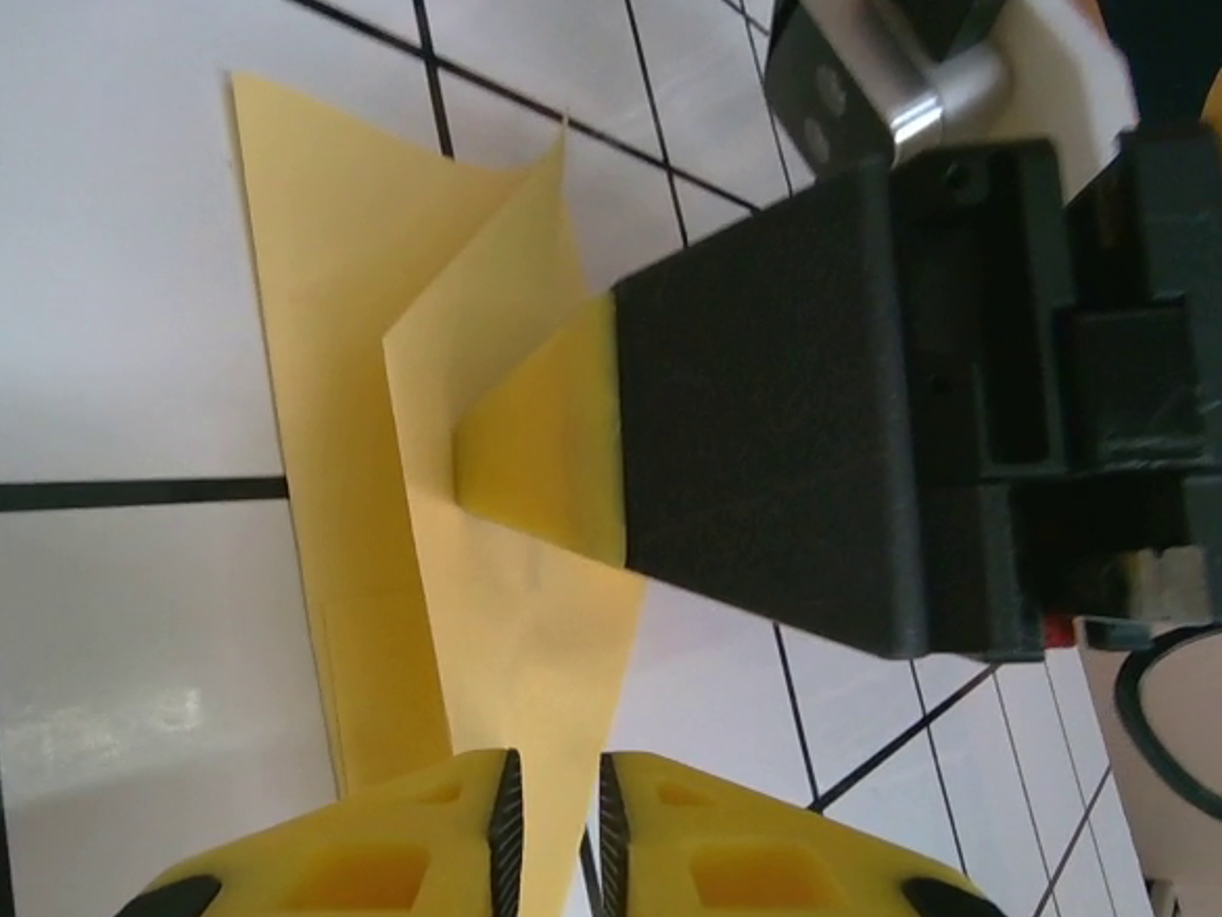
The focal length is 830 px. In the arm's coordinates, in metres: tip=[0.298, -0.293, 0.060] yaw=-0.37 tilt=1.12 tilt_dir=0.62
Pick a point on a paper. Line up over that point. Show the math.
Paper: pixel (462, 633)
Where the gripper would land: (309, 797)
Error right in the picture: about 0.028 m
Error up in the picture: about 0.029 m
Picture right, in the arm's axes = (cos(yaw), sin(yaw)) = (cos(-0.37), sin(-0.37)) = (0.932, -0.362)
Picture up, in the arm's axes = (-sin(yaw), cos(yaw)) = (0.362, 0.932)
Move = error right * picture right + error up * picture up = 0.028 * (0.932, -0.362) + 0.029 * (0.362, 0.932) = (0.037, 0.017) m
New position = tip + move = (0.298, -0.293) + (0.037, 0.017) = (0.335, -0.276) m
Length of the move = sqrt(0.037^2 + 0.017^2) = 0.041 m
Already lined up (within 0.02 m)? 0.041 >= 0.02, so no
